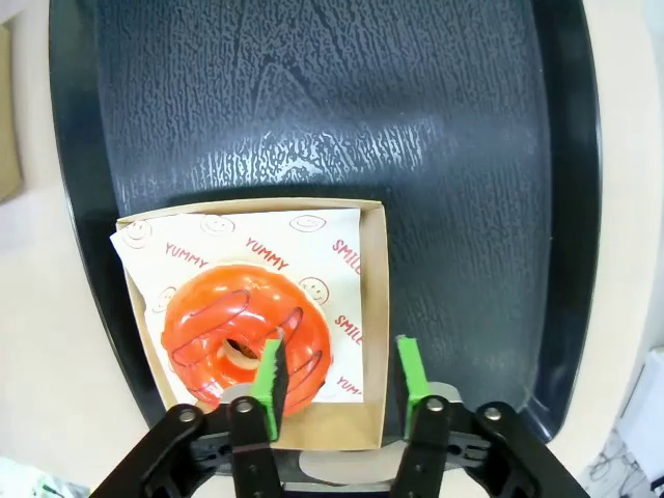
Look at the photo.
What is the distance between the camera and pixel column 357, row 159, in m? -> about 0.183 m
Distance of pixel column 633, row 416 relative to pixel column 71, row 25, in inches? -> about 77.7 in
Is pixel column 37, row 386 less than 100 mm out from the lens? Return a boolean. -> false
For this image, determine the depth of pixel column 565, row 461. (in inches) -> about 10.2 in
